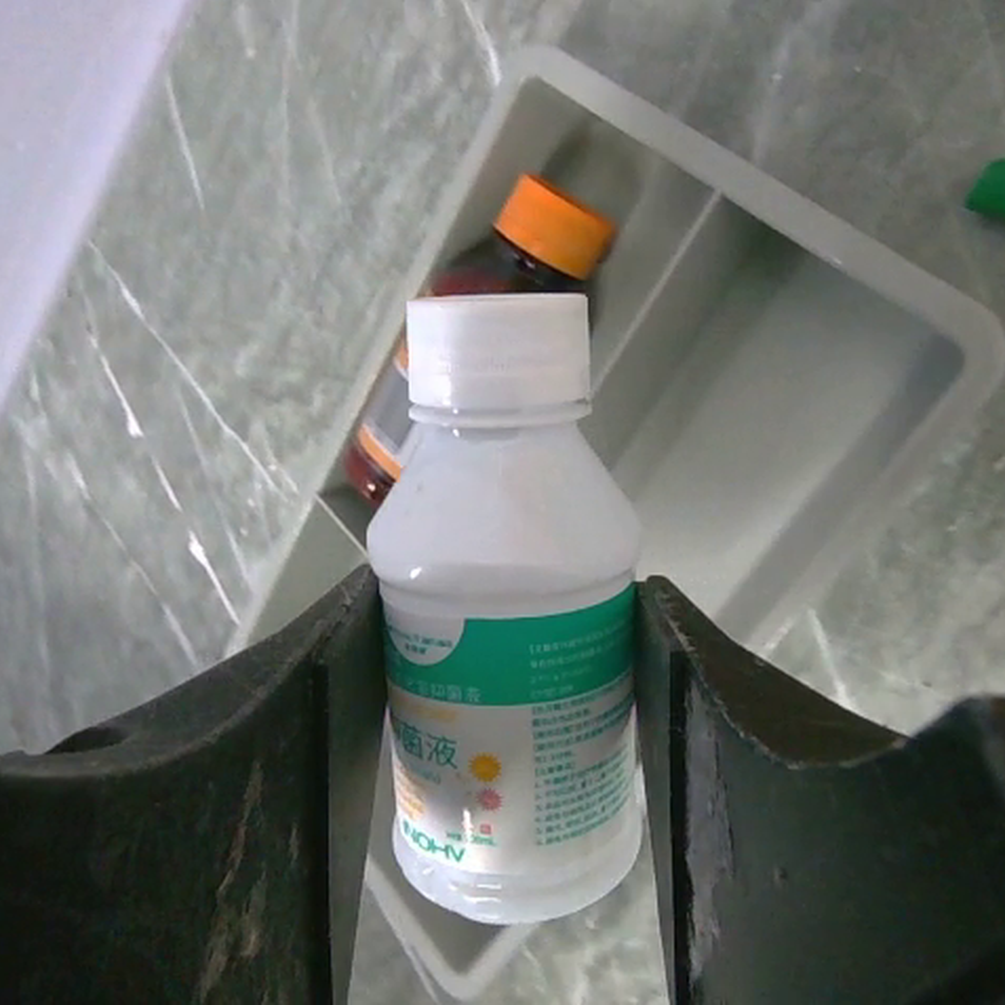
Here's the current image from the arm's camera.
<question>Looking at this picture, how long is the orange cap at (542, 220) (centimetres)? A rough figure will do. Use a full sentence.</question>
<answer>Measured end to end, the orange cap at (542, 220) is approximately 3 centimetres.</answer>
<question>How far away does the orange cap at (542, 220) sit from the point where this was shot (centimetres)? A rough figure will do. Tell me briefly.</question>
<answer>The depth of the orange cap at (542, 220) is 21 centimetres.</answer>
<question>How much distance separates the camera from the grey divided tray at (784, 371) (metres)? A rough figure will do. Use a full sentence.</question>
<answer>Measured from the camera, the grey divided tray at (784, 371) is 0.21 metres away.</answer>
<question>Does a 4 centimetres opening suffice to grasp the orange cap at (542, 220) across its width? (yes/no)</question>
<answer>Yes.</answer>
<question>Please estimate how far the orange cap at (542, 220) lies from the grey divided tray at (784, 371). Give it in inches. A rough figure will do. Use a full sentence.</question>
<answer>The direct distance between the orange cap at (542, 220) and the grey divided tray at (784, 371) works out to 3 inches.</answer>
